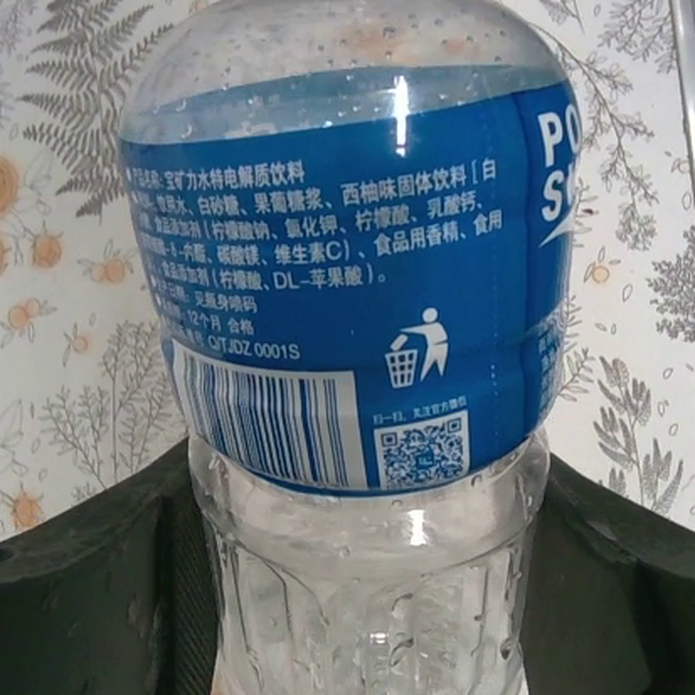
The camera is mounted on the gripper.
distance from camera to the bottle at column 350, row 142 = 0.07 m
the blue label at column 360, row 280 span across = 0.05 m
